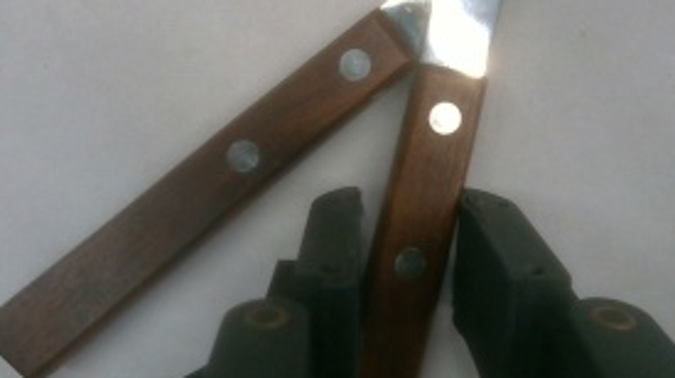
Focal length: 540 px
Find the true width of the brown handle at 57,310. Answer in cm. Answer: 1.3
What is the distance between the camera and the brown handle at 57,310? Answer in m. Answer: 0.100
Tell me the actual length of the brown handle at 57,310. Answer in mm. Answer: 97
